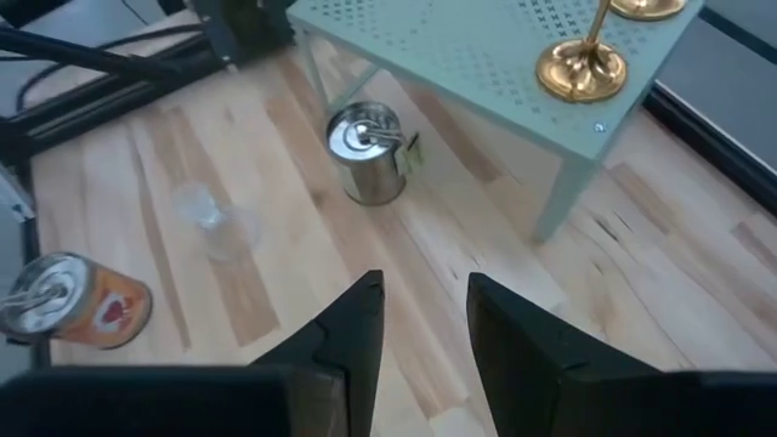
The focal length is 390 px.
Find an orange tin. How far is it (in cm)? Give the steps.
Pixel: (77, 302)
Edges: (71, 341), (82, 257)
Apparent size = √((82 − 71)² + (341 − 257)²) = 85 px
True size ≈ 7.8 cm
Depth = focal length × true size / apparent size = 390 × 7.8 / 85 = 35.8 cm
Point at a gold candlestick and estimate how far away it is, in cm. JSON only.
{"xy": [580, 66], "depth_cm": 29.7}
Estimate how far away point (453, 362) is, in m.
0.37
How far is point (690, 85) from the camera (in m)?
1.38
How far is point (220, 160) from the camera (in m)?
0.51
